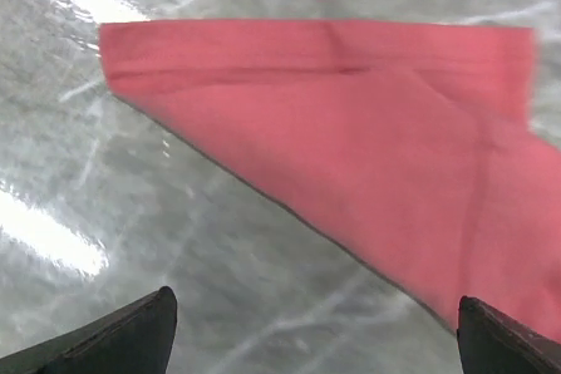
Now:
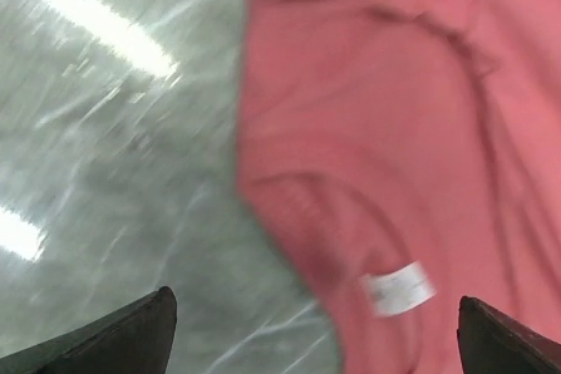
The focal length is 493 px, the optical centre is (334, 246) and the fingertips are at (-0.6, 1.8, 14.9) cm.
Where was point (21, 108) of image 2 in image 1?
[46, 83]
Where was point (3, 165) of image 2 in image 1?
[26, 138]
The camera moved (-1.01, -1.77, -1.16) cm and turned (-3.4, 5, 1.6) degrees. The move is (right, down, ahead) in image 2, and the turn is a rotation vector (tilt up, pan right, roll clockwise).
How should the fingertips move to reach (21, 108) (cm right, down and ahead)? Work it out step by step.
Match in image 1: (46, 83)
Lens distortion: small
Corrected for the turn = (46, 83) rotated by (3.4, -5, -1.6) degrees = (-28, 49)
Disparity in y = 49 - 108 = -59 px
Pixels from centre = 49 - 246 = -197 px
Depth = (focal length · move down - pixels from centre · move ahead) / disparity = (493 · (-1.77) - (-197) · (-1.16)) / (-59) = (-872.61 - 228.52) / (-59) = -1101.13 / (-59) = 18.7 cm
Right of the camera ≈ -12.1 cm
Down from the camera ≈ -5.3 cm
From the fingertips = (right, down, depth) - fingertips = (-12.1, -5.3, 18.7) - (-0.6, 1.8, 14.9) = (-11.5, -7.1, 3.8) cm
Is that point where the fingertips would close? no
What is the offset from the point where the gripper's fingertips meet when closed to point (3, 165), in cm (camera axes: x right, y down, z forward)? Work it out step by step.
Match in image 1: (26, 138)
Lens distortion: small
Corrected for the turn = (26, 138) rotated by (3.4, -5, -1.6) degrees = (-46, 109)
Disparity in y = 109 - 165 = -56 px
Pixels from centre = 109 - 246 = -137 px
Depth = (focal length · move down - pixels from centre · move ahead) / disparity = (493 · (-1.77) - (-137) · (-1.16)) / (-56) = (-872.61 - 158.92) / (-56) = -1031.53 / (-56) = 18.4 cm
Right of the camera ≈ -12.5 cm
Down from the camera ≈ -3.1 cm
From the fingertips = (right, down, depth) - fingertips = (-12.5, -3.1, 18.4) - (-0.6, 1.8, 14.9) = (-11.9, -4.9, 3.5) cm
Is that point where the fingertips would close? no
